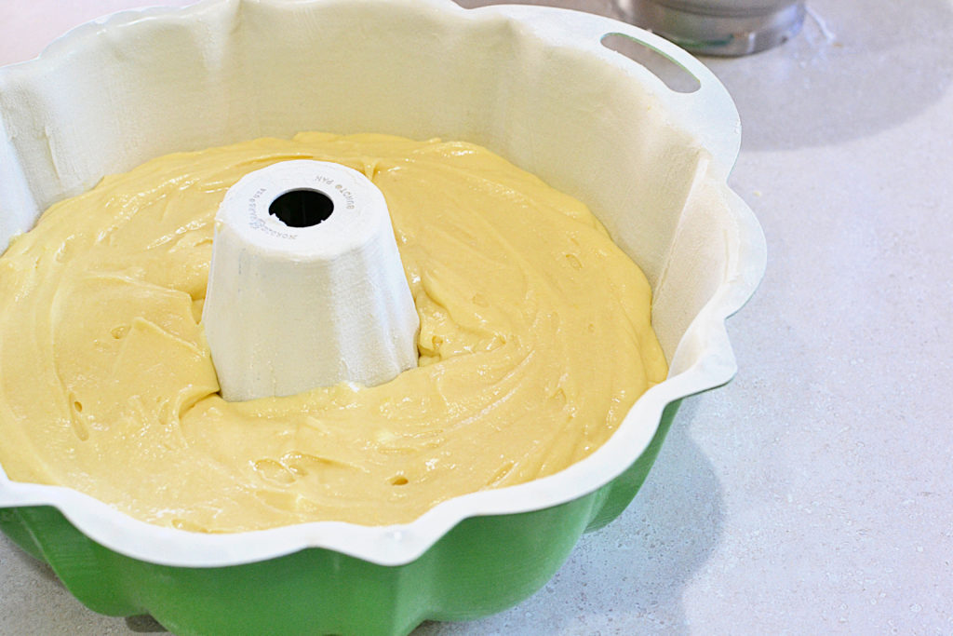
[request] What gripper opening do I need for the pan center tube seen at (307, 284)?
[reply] 7.2 cm.
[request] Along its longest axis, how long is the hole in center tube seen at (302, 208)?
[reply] 2.1 cm.
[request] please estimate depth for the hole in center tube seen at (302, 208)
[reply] 47.4 cm.
